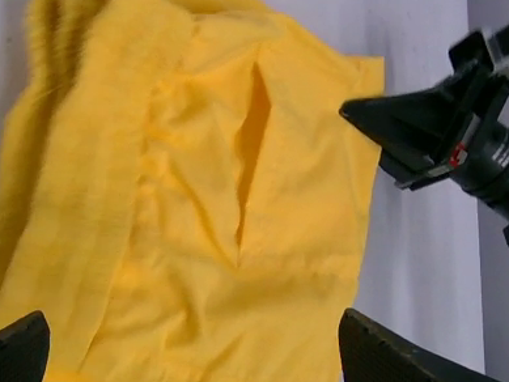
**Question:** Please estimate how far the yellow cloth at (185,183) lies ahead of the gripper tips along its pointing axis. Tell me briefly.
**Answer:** The approach depth from the fingertips to the yellow cloth at (185,183) is about 136 millimetres.

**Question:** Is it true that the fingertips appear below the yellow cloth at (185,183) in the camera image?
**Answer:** Yes.

